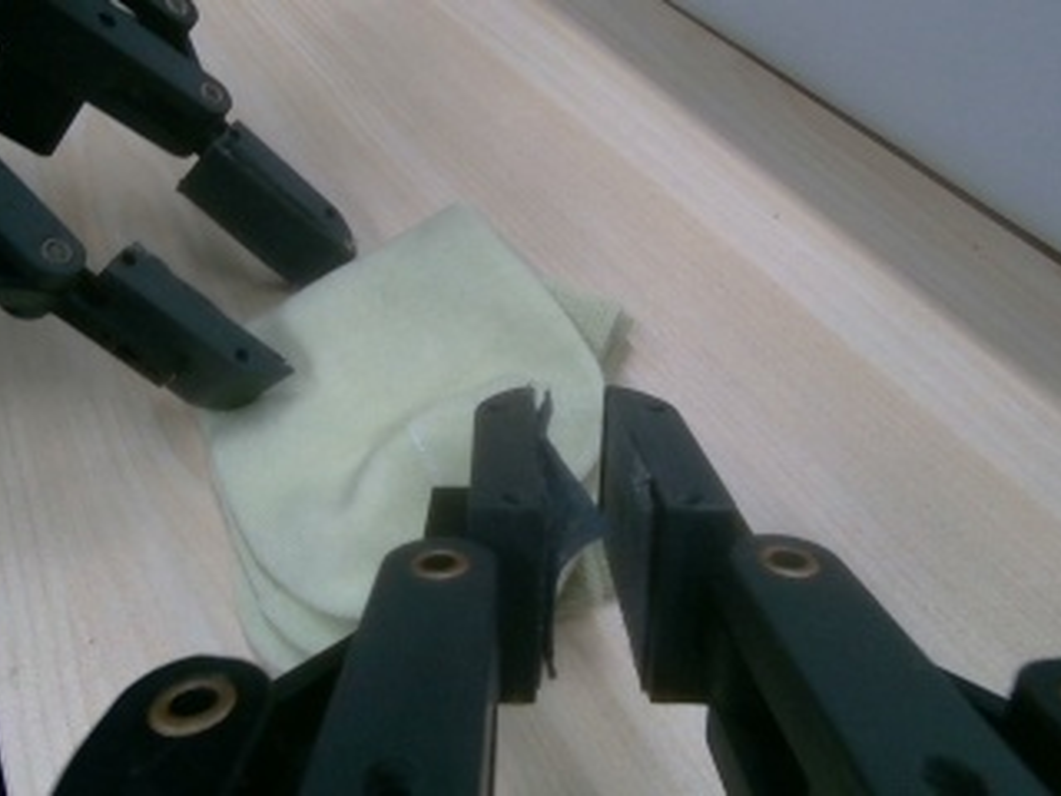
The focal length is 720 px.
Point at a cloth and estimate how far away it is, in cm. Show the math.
Location: (432, 326)
Edges: (230, 525), (571, 294)
Size in the image = √((571 - 230)² + (525 - 294)²) = 412 px
Real size ≈ 9.2 cm
Distance = focal length · real size / size in the image = 720 · 9.2 / 412 = 16.1 cm
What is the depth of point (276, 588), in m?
0.136
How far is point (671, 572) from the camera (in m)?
0.070
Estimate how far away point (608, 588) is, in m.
0.133
